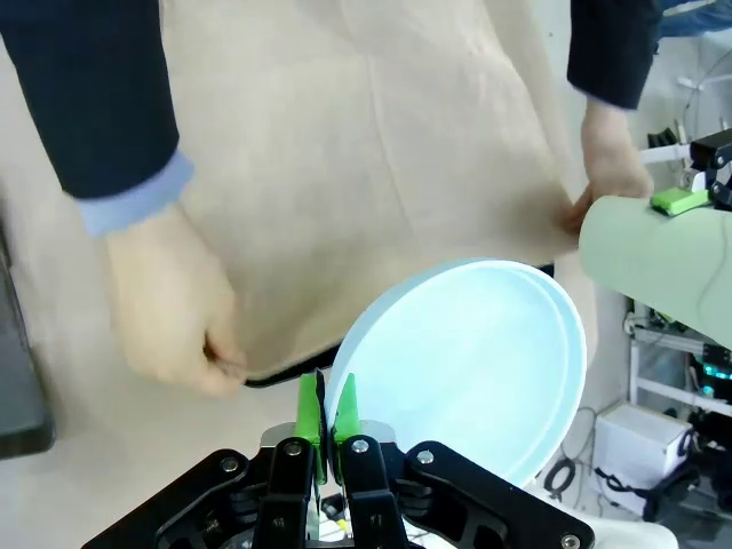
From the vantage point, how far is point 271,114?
37.5cm

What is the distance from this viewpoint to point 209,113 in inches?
13.97

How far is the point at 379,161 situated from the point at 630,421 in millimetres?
2029

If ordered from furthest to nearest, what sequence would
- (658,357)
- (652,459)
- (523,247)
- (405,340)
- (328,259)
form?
(658,357)
(652,459)
(523,247)
(328,259)
(405,340)

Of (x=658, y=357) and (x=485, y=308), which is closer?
(x=485, y=308)

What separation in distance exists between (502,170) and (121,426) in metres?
0.510

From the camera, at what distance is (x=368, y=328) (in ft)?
0.470

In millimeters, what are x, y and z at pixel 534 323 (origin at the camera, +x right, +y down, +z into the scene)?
(78, 18, 171)

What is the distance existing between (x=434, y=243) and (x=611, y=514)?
250.5 centimetres

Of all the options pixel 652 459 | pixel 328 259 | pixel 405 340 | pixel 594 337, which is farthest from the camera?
pixel 652 459

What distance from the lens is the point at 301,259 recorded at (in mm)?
399

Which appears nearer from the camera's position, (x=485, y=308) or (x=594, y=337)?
(x=485, y=308)

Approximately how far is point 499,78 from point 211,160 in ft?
1.145

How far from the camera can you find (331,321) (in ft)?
1.329

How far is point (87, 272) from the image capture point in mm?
341

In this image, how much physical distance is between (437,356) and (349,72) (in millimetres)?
343

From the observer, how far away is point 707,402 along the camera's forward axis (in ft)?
5.118

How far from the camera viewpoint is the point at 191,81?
0.351m

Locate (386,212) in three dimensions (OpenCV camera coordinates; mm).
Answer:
(30, -73, 423)

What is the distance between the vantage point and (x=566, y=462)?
5.955 ft

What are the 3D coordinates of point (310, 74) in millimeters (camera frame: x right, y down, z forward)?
(-48, -213, 387)

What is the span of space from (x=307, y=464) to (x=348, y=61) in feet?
1.351

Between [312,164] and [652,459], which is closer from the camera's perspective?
[312,164]
